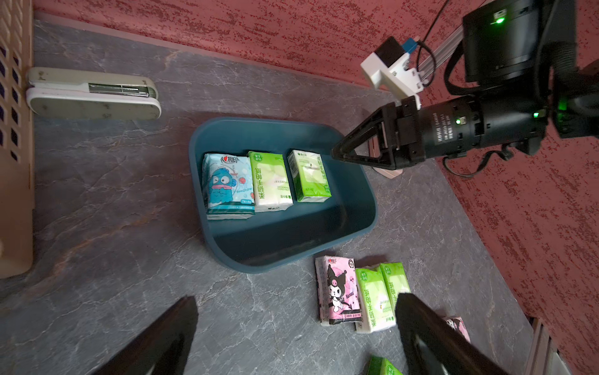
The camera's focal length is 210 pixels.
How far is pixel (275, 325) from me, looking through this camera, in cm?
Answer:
about 23.7 cm
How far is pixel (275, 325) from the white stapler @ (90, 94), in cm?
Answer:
about 29.9 cm
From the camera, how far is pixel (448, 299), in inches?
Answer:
about 16.2 in
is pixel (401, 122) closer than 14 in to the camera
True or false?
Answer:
true
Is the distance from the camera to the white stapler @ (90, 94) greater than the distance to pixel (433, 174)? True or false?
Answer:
false
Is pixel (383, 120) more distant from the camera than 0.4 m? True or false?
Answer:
false
